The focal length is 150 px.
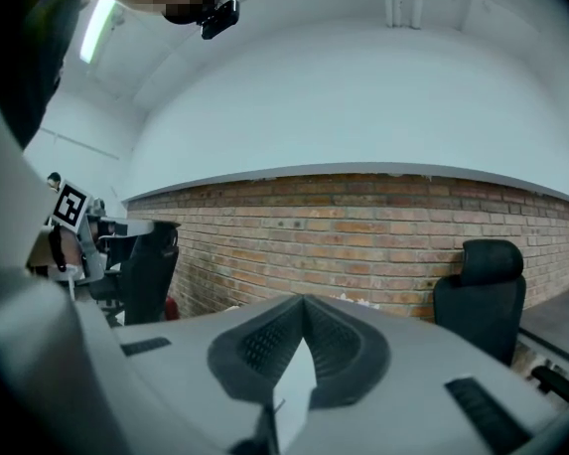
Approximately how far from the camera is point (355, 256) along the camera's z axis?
588 mm

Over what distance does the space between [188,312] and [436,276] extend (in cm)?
156.5

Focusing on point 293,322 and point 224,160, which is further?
point 224,160

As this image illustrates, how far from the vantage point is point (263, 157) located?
2.125ft

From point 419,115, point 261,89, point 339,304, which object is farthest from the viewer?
point 261,89

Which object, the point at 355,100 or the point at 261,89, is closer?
the point at 355,100

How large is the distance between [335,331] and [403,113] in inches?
30.51

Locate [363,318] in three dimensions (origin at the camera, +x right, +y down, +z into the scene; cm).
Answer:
(4.2, 5.0, 6.8)

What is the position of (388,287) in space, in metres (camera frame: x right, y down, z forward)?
(0.428, 0.258, 0.518)

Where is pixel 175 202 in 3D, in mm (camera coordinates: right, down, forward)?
(-966, -211, 1179)

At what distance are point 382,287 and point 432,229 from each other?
32.8 centimetres

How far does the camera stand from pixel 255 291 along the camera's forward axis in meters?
0.77

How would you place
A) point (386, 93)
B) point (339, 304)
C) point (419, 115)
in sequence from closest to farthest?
point (339, 304) → point (419, 115) → point (386, 93)

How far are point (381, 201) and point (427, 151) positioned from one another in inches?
10.83

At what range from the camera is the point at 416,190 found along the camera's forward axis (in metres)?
0.49

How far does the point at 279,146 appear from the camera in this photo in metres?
0.62

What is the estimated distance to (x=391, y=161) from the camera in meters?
0.43

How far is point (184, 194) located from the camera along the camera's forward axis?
3.693ft

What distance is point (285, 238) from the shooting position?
2.373ft

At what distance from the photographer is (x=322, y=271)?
2.097 ft

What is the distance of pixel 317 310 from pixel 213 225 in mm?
978

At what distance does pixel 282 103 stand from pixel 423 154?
69.7 cm

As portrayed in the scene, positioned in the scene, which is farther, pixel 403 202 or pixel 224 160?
pixel 224 160
